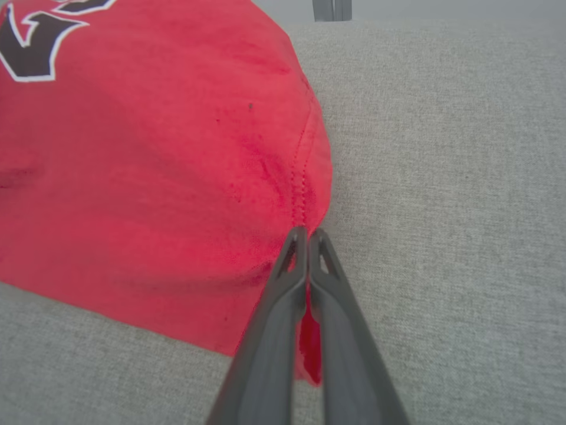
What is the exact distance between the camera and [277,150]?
4.77 inches

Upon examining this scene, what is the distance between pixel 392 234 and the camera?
14.4cm

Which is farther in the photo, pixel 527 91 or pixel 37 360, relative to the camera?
pixel 527 91

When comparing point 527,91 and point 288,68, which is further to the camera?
point 527,91

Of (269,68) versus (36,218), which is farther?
(36,218)

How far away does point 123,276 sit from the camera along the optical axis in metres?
0.149

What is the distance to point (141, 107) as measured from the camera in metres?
0.135

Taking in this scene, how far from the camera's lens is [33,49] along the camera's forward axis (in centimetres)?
14.4

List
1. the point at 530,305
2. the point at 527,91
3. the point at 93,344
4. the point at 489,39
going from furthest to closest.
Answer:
the point at 489,39 > the point at 527,91 > the point at 93,344 > the point at 530,305

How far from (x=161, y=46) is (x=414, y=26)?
234 mm

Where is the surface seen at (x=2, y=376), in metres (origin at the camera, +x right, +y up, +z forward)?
(-0.147, -0.086, 0.151)

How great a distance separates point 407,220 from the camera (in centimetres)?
14.7

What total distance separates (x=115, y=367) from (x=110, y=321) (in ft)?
0.074

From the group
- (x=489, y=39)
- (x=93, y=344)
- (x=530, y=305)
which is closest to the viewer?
(x=530, y=305)

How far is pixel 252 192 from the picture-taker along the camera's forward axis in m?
0.127

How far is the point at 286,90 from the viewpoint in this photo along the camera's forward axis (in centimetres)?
13.1

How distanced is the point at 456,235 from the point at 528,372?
0.062 m

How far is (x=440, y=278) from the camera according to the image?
0.129m

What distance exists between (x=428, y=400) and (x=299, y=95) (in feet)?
0.446

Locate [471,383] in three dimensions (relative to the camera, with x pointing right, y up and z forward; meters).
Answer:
(0.073, -0.067, 0.108)

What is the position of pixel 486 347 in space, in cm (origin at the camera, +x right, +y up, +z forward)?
(8.3, -5.5, 11.2)

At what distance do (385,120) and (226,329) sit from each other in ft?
0.512

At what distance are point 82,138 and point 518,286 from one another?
21.6 cm
